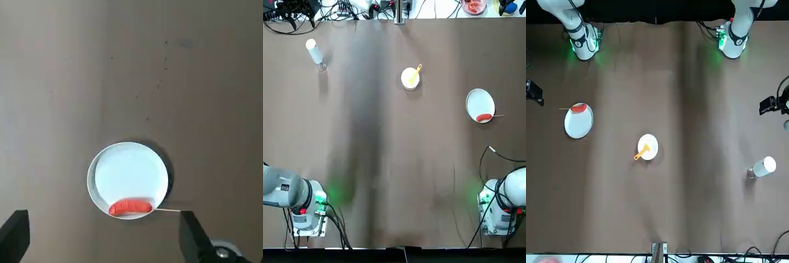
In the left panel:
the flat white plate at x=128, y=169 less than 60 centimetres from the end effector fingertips Yes
